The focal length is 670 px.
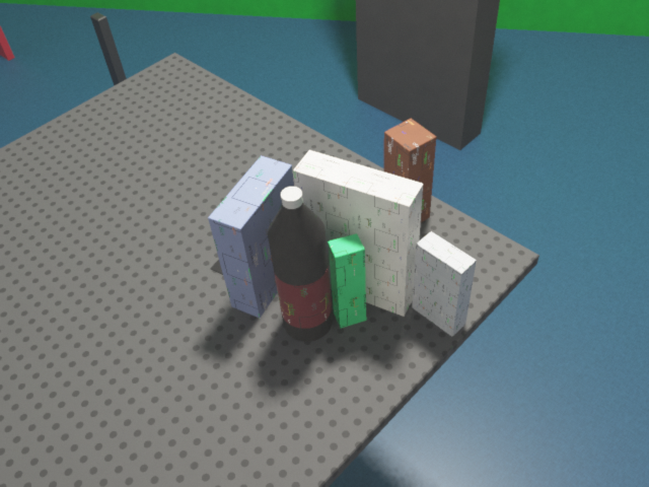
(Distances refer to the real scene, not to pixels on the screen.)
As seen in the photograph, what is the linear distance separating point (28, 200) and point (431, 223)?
0.860 m

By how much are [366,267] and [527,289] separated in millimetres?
1374

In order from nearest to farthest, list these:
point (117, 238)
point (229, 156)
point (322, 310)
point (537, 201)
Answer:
point (322, 310) → point (117, 238) → point (229, 156) → point (537, 201)

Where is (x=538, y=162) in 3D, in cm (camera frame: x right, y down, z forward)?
(89.0, -33.5, 277.8)

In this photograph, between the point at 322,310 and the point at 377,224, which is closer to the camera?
the point at 377,224

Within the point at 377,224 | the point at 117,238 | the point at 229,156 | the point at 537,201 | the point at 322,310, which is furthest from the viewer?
the point at 537,201

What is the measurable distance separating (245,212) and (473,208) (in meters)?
1.727

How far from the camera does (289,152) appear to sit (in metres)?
1.501

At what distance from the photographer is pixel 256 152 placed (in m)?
1.507

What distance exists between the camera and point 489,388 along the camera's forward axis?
209.4 centimetres

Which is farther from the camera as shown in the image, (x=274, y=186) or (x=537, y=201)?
(x=537, y=201)

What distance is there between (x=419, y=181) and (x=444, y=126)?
1.673 metres

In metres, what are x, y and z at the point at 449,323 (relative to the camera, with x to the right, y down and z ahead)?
(0.211, 0.134, 1.128)

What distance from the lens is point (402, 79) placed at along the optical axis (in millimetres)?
2853

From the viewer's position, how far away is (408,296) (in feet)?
3.813

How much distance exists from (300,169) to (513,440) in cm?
130.3

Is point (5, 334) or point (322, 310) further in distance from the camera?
point (5, 334)

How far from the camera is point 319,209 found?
108.4 cm

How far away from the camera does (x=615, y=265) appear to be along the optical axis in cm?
239.2

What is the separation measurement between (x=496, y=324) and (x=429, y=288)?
4.017ft

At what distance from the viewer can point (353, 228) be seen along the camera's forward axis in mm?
1077

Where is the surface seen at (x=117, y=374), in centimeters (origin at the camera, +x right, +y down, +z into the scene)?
(-35.2, 22.3, 113.5)

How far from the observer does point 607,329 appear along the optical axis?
7.262ft
